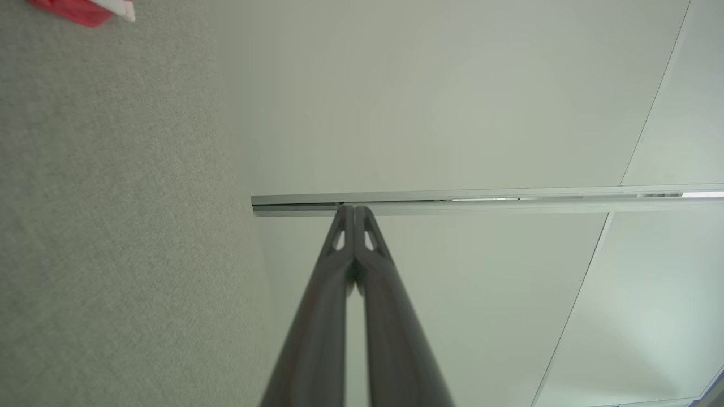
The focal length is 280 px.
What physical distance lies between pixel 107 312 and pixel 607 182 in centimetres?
93.7

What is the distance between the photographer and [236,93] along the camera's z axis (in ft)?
2.015

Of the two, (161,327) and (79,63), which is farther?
(161,327)

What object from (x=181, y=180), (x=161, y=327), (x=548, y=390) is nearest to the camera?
(x=161, y=327)

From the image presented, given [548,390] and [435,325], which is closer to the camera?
[435,325]

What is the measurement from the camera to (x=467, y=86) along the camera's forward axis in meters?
0.613

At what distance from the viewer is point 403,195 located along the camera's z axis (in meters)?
0.731

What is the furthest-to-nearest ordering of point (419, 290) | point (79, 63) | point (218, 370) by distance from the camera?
point (419, 290) → point (218, 370) → point (79, 63)

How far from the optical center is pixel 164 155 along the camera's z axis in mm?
222

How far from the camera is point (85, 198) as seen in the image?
15.3cm

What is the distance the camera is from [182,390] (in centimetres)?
22.4

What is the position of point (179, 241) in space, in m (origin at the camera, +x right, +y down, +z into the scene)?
(-0.155, 0.039, 0.232)

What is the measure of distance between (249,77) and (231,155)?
0.348 m

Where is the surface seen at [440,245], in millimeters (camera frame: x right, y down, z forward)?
(219, 141, 777)

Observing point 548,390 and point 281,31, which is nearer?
point 281,31

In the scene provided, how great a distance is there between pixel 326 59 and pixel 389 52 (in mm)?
138

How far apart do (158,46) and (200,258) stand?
7.36 inches

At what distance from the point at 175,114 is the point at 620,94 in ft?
2.733

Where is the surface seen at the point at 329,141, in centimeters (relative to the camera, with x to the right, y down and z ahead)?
(-7.9, -13.0, 67.1)

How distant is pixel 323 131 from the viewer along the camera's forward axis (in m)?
0.660

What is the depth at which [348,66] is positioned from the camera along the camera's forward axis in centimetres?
60.0

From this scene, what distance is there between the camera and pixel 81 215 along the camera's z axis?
5.90 inches

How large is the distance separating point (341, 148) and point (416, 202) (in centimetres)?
24.3
